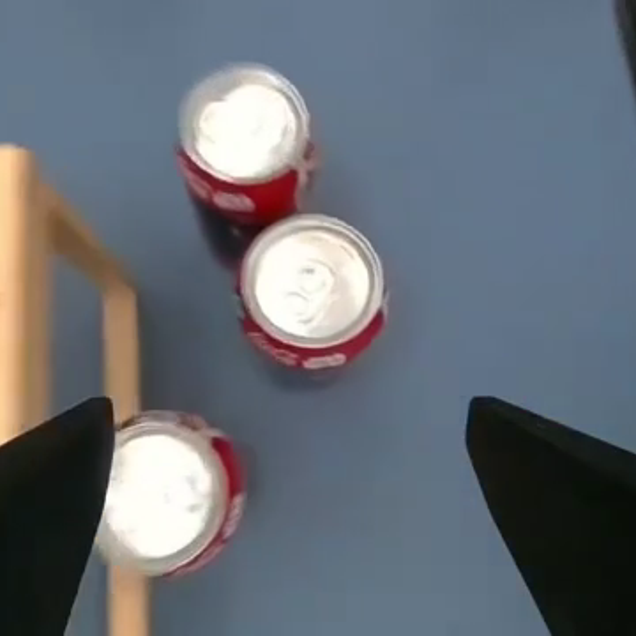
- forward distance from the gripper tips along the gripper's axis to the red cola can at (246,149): 16 centimeters.
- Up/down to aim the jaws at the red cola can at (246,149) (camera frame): Up.
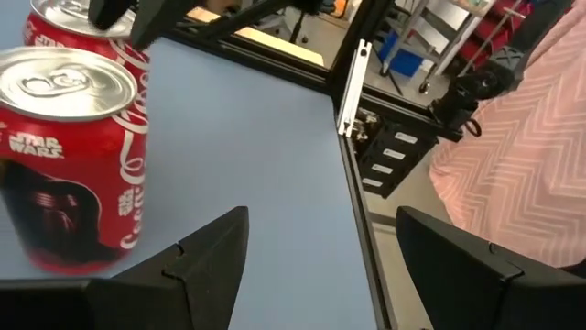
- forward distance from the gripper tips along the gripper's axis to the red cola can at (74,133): 2 centimeters.
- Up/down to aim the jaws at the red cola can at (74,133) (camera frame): Up.
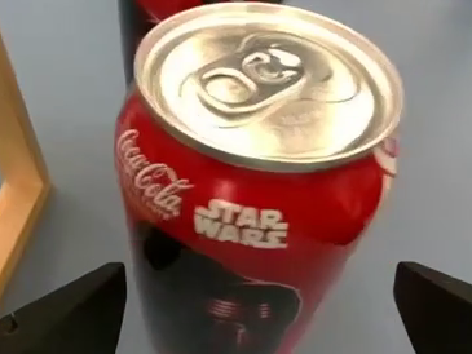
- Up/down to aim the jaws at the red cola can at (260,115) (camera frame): Up.
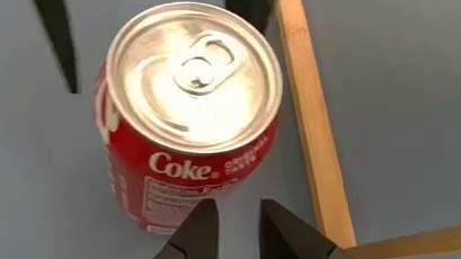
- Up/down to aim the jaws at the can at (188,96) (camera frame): Up.
